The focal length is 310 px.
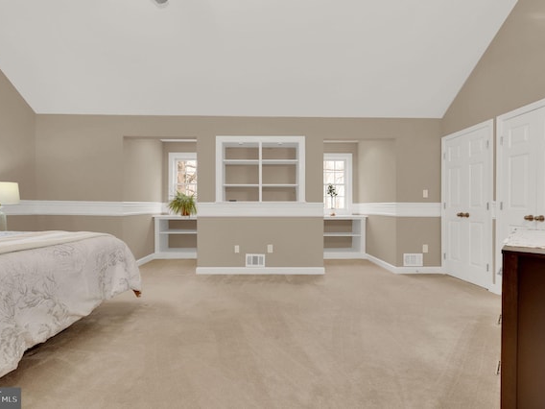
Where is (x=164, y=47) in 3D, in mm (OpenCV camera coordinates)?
(-1375, -1994, 3920)

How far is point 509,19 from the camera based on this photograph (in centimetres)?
366

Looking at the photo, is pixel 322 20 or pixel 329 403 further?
pixel 322 20

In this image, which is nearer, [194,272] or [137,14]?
[137,14]

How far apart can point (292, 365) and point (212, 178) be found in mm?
3270

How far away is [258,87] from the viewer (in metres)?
4.45

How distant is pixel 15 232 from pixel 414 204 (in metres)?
5.07

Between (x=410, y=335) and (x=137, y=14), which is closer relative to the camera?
(x=410, y=335)

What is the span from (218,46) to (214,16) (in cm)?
37

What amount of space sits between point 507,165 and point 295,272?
2.98 meters

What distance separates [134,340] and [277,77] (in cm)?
360

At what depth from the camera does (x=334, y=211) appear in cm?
642

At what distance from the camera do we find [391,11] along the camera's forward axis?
3622mm

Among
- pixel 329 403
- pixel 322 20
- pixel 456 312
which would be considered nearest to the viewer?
pixel 329 403

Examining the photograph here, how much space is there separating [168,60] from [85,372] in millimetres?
3672

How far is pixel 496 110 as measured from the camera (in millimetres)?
3824

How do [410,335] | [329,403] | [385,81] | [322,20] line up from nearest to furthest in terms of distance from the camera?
[329,403], [410,335], [322,20], [385,81]

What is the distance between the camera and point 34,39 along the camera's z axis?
383 centimetres

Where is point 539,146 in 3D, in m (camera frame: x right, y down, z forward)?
(2.65, -0.58, 3.20)

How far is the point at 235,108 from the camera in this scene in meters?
4.71

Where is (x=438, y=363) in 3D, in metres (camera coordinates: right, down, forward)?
(1.10, 1.06, 2.11)

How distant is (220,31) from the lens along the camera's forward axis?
149 inches

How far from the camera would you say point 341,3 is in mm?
3513
